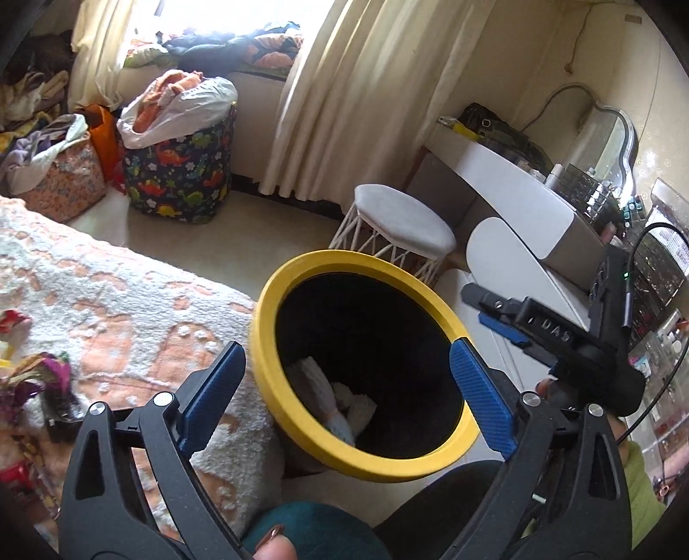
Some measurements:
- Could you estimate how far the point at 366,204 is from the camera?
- 0.724 m
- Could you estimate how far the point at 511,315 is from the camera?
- 0.155 m
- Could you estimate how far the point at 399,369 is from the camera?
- 0.376 m
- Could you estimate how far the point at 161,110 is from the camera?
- 0.640 m
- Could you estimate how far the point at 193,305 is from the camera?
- 0.230 m
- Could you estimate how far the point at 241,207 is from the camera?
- 1.221 m
